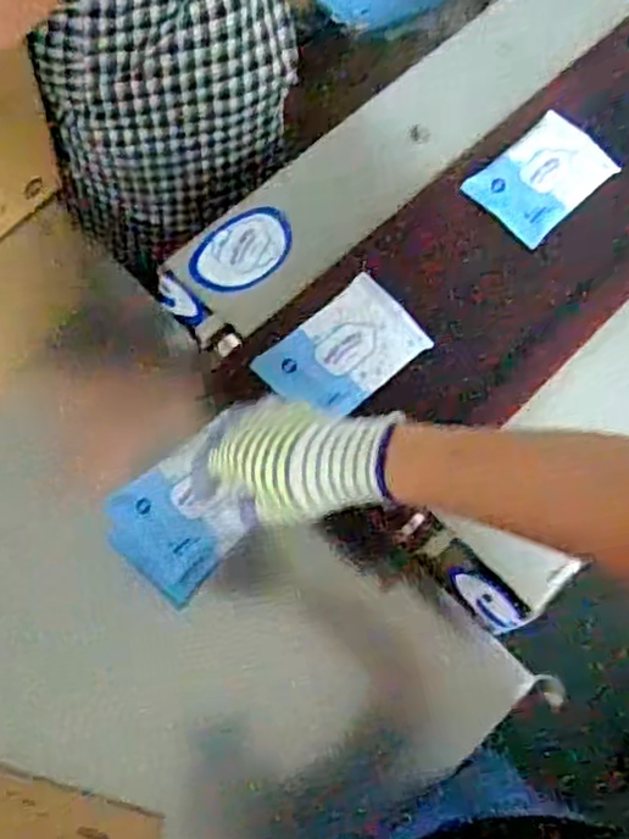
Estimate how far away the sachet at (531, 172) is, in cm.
76.0
